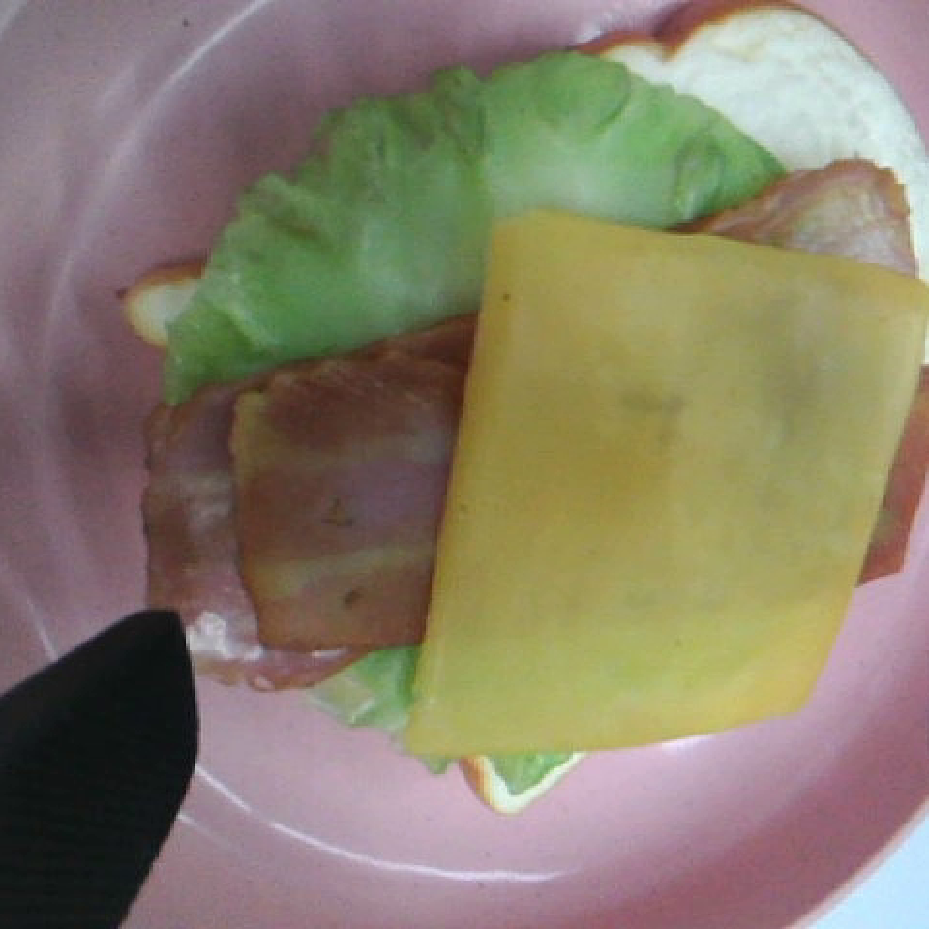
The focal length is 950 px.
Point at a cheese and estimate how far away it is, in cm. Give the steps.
Pixel: (688, 401)
Opposite edges: (626, 744), (717, 239)
Size in the image = √((717 - 626)² + (744 - 239)²) = 513 px
Real size ≈ 8.5 cm
Depth = focal length · real size / size in the image = 950 · 8.5 / 513 = 15.7 cm
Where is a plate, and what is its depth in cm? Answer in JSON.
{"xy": [111, 126], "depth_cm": 13.9}
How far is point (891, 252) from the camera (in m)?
0.163
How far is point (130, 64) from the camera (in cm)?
13.6
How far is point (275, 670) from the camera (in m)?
0.144
